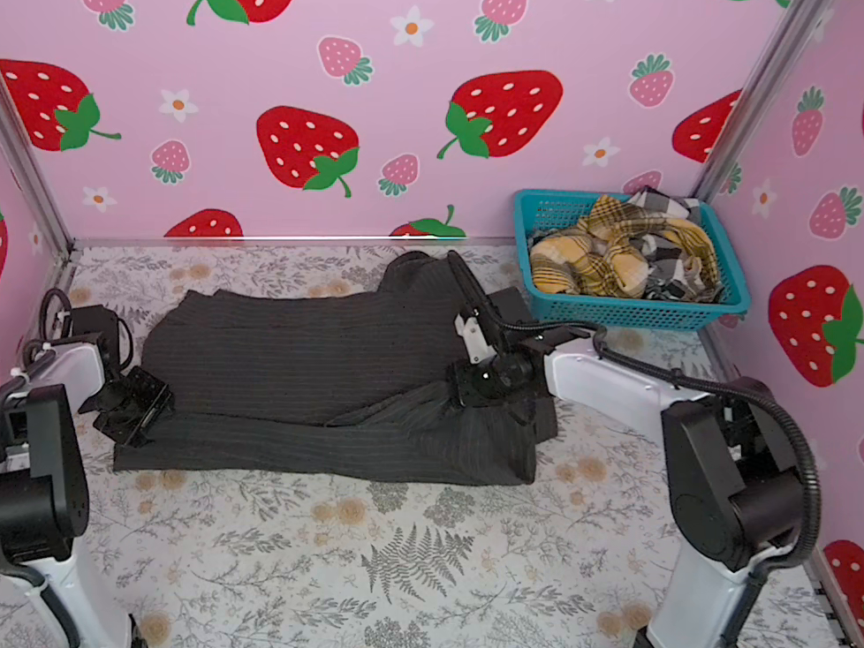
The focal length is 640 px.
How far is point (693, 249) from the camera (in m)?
1.088
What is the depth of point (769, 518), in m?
0.510
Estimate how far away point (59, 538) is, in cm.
51.2
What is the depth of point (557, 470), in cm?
94.7
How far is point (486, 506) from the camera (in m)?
0.908
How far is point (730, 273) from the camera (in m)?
1.062
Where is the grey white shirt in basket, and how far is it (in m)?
(670, 275), 1.007 m
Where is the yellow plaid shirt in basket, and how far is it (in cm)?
(594, 257), 107.3 cm
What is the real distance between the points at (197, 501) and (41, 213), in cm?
62.2
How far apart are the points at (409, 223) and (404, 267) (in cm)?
12.2
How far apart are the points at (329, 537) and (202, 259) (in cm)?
57.4
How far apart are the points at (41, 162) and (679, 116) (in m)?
1.089
